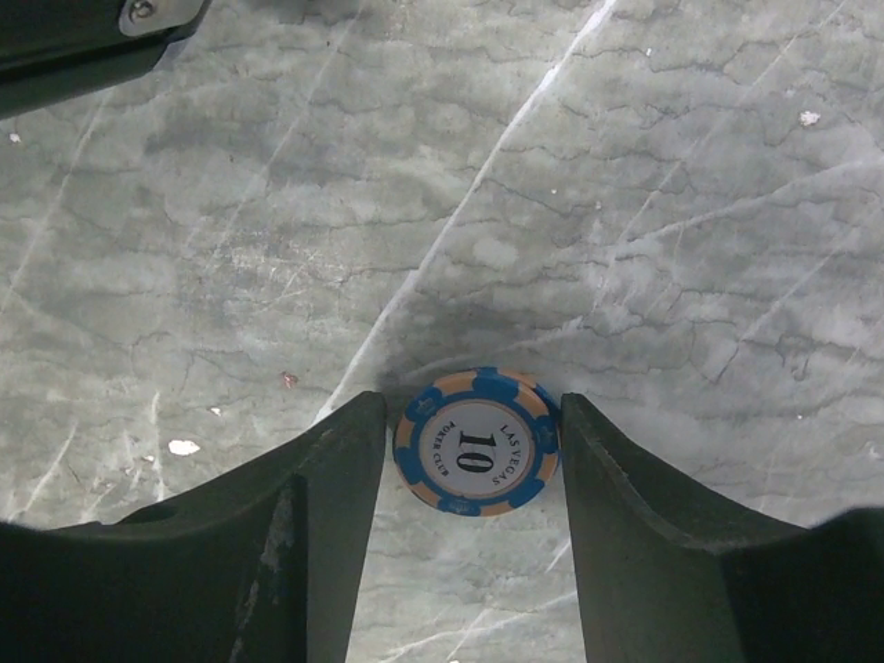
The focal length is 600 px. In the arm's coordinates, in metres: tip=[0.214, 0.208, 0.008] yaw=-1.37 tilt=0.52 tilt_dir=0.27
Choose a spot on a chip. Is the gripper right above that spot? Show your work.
Chip: at (474, 452)
Going straight down, the gripper lands at: (468, 403)
Offset right in the image: about 0.002 m
Offset up in the image: about -0.010 m
Image right, in the arm's axes = (cos(yaw), sin(yaw)) = (cos(-1.37), sin(-1.37)) = (0.199, -0.980)
Image up, in the arm's axes = (-sin(yaw), cos(yaw)) = (0.980, 0.199)
Move = offset right * image right + offset up * image up = 0.002 * (0.199, -0.980) + (-0.010) * (0.980, 0.199) = (-0.009, -0.004) m
Goal = tip + move = (0.214, 0.208) + (-0.009, -0.004) = (0.205, 0.204) m
Length of the move = sqrt((-0.009)^2 + (-0.004)^2) = 0.010 m
Lined up (within 0.02 m)? 0.010 < 0.02, so yes
